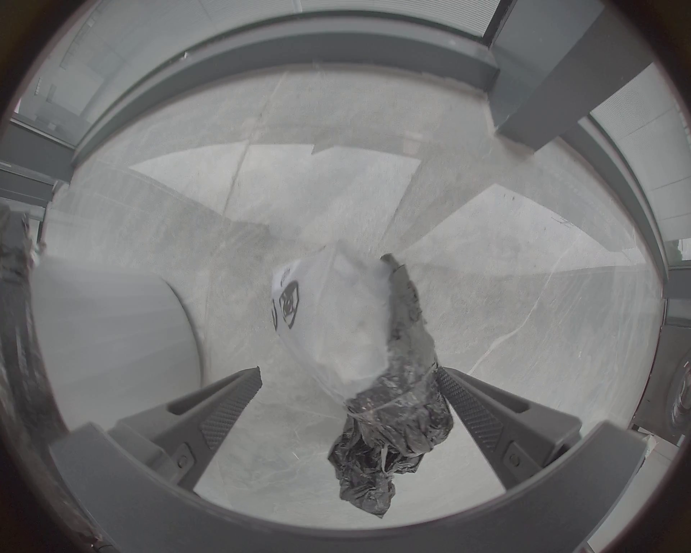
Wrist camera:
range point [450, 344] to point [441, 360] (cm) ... 1.6
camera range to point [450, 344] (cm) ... 14.6
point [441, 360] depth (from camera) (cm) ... 14.6
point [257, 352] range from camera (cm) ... 15.7
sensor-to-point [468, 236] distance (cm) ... 14.6
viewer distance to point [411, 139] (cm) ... 14.9
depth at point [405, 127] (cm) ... 15.0
